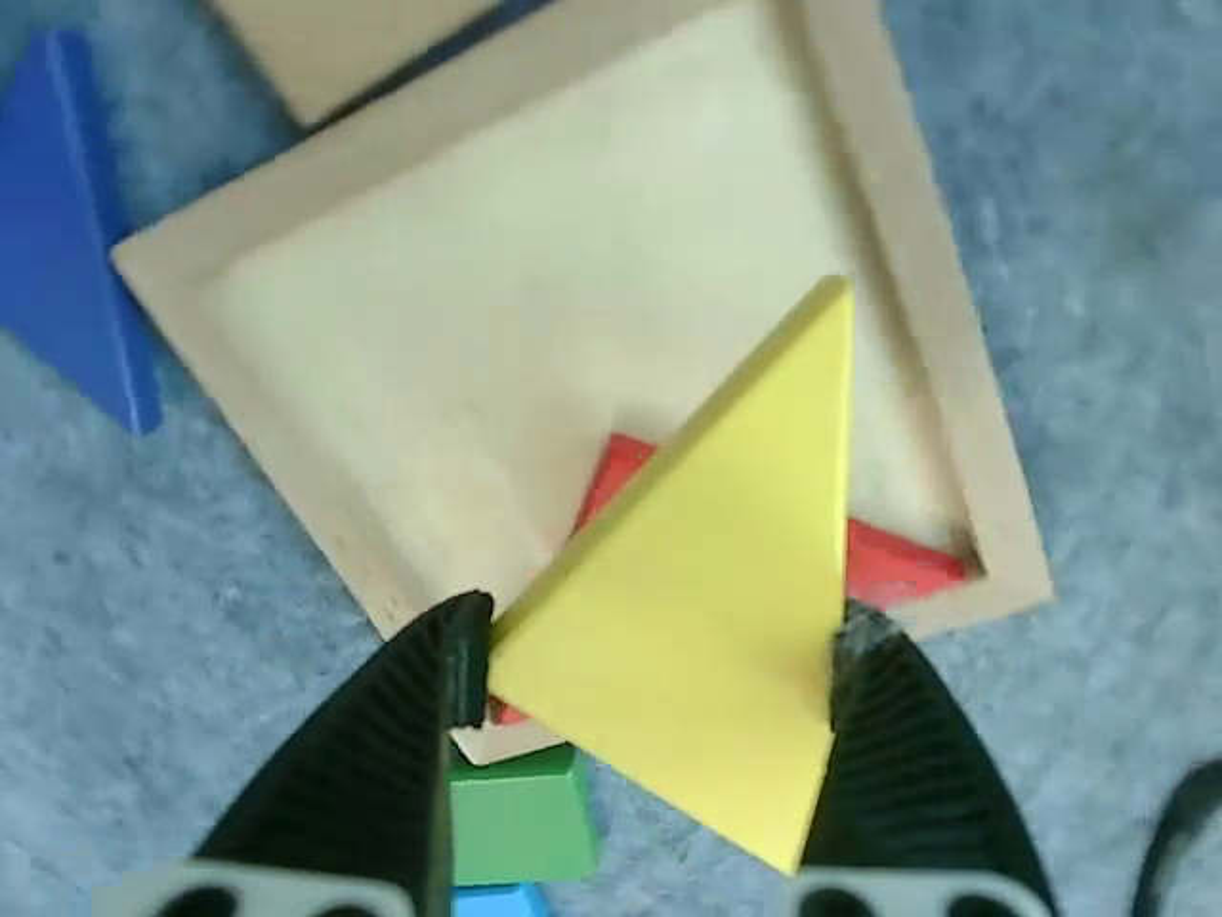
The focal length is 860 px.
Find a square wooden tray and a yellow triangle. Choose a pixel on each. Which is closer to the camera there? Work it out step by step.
Square wooden tray: pixel (520, 262), depth ≈ 13.8 cm
Yellow triangle: pixel (669, 644), depth ≈ 11.1 cm
Depths: 11.1 < 13.8
Closer to the camera: yellow triangle
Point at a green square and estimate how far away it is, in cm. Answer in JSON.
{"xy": [520, 810], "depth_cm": 18.6}
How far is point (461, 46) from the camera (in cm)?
12.4
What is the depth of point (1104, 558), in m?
0.16
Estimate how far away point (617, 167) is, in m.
0.13
